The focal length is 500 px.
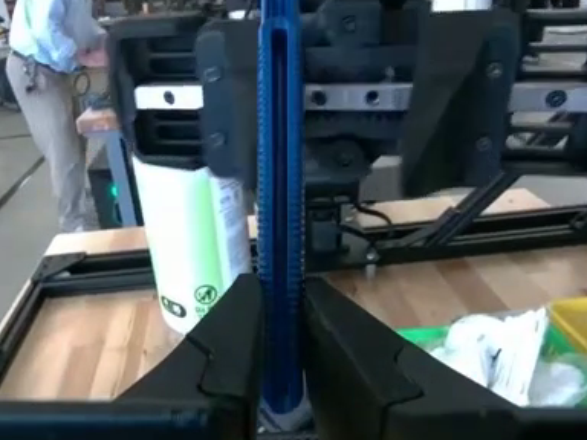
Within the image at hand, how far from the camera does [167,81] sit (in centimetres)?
20.0

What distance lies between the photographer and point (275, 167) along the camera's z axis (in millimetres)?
103

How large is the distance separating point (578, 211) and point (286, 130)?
0.717m

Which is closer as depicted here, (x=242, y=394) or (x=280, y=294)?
(x=242, y=394)

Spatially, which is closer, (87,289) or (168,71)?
(168,71)

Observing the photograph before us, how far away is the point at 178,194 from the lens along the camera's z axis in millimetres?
462

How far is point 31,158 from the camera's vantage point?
410.3 cm

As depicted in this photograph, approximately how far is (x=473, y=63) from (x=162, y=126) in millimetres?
122

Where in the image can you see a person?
(57, 51)

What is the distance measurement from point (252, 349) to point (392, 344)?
21mm

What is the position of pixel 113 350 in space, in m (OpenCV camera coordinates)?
(-0.196, 0.143, 0.520)

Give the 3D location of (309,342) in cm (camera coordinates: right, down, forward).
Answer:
(0.3, 2.3, 9.4)

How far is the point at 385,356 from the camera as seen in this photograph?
0.236ft

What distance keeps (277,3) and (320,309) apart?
0.062m

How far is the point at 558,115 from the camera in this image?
7.58 inches

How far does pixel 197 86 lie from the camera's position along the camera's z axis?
0.642ft

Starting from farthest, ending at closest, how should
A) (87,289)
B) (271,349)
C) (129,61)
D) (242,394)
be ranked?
(87,289) → (129,61) → (271,349) → (242,394)

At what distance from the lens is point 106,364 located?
50.0 cm
